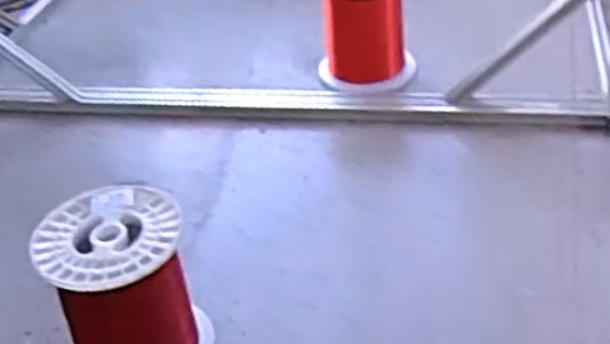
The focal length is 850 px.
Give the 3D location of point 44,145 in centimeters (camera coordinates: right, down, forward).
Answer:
(-52.1, -5.3, 170.3)

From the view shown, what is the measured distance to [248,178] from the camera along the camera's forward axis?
62.10 inches

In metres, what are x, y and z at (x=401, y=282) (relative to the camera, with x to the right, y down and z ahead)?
(0.151, 0.170, 1.328)

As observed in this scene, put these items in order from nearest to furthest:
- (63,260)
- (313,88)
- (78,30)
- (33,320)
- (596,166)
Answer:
(63,260) < (33,320) < (596,166) < (313,88) < (78,30)

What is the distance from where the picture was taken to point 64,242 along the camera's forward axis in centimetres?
111.0

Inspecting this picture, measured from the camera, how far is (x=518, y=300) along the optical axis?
1248 mm

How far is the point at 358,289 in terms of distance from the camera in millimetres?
1325

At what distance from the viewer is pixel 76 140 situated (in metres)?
1.690

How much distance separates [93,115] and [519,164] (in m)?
0.859

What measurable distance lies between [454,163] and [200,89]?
57.8 centimetres

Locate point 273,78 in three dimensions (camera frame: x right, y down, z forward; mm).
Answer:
(-70, -207, 1861)

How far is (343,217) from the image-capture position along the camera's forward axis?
1.494 metres

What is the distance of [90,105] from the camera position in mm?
1767

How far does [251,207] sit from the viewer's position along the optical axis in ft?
4.989

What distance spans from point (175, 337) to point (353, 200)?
48.5 centimetres

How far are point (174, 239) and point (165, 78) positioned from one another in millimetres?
838

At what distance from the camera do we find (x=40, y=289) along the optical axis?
1.329 meters

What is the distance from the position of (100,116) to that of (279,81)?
38.8 centimetres

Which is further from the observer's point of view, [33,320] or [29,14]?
[29,14]

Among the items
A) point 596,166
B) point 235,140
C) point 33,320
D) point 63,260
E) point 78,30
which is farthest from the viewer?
point 78,30

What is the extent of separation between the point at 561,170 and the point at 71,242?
0.846m

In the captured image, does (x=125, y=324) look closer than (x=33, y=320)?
Yes

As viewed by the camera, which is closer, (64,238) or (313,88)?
(64,238)
